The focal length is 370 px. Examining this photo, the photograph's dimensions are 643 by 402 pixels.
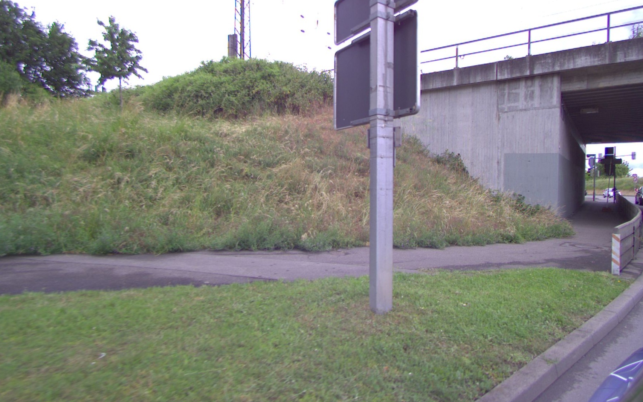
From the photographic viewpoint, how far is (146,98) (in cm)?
1753

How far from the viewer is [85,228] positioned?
21.1 ft

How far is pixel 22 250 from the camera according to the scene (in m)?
5.95

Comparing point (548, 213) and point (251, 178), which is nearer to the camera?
point (251, 178)

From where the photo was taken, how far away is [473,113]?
15.3 metres

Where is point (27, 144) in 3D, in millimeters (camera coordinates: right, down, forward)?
(-7461, -1395, 9460)

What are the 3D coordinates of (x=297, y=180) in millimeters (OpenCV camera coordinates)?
(-655, -527, 9964)

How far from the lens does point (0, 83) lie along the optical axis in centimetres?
2229

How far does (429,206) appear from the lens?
1103 cm

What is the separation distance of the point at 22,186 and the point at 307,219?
607 centimetres

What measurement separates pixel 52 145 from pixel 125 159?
2121 mm

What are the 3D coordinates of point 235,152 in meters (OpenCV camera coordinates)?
(-2.62, -1.42, 11.32)

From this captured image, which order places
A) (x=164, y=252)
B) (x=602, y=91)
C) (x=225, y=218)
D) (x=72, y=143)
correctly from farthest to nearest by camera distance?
(x=602, y=91)
(x=72, y=143)
(x=225, y=218)
(x=164, y=252)

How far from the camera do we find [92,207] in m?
7.03

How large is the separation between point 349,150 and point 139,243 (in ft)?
24.3

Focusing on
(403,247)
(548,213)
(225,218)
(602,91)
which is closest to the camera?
(403,247)

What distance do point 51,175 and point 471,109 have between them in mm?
14476

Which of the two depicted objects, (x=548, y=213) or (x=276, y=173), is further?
(x=548, y=213)

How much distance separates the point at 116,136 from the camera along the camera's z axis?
32.9 ft

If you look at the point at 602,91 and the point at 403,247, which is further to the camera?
the point at 602,91

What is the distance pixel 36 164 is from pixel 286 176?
19.2ft

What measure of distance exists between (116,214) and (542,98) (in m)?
14.4

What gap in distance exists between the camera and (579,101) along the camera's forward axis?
52.5ft
